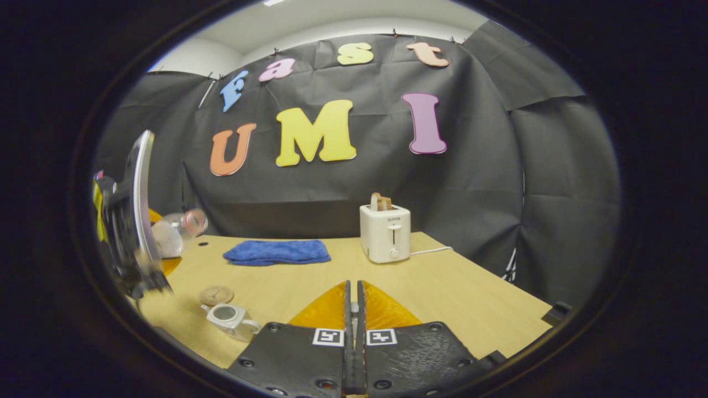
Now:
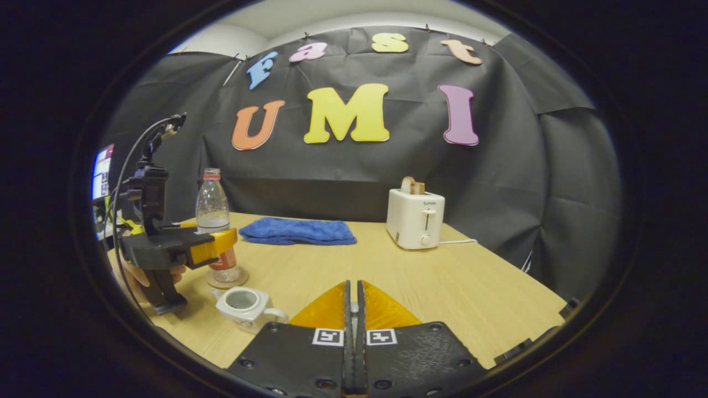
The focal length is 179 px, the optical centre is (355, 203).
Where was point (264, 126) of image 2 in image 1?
[238, 150]
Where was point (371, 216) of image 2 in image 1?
[346, 232]
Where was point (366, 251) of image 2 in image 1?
[340, 267]
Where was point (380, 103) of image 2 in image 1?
[345, 120]
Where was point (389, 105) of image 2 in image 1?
[354, 121]
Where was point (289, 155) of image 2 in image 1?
[264, 179]
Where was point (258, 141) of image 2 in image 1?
[234, 166]
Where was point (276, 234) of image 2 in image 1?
[256, 256]
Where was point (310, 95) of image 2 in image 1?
[278, 117]
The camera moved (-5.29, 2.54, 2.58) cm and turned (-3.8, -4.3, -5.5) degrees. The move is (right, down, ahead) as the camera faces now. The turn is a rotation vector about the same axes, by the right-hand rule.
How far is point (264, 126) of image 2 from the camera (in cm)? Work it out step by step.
Same point in image 1: (238, 150)
Lens distortion: too large to triangulate
Depth ≈ 71.6 cm
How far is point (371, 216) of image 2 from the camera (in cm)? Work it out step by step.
Same point in image 1: (346, 232)
Lens distortion: small
Corrected for the turn = (346, 232) rotated by (3.8, 4.3, 5.5) degrees = (357, 220)
Shift in x = 357 − 371 = -14 px
Pixels from centre = 357 − 355 = 2 px
Depth = (focal length × move right − pixels from centre × move ahead) / shift = (179 × (-5.29) − 2 × 2.58) / (-14) = (-946.91 − 5.16) / (-14) = -952.07 / (-14) = 68.0 cm
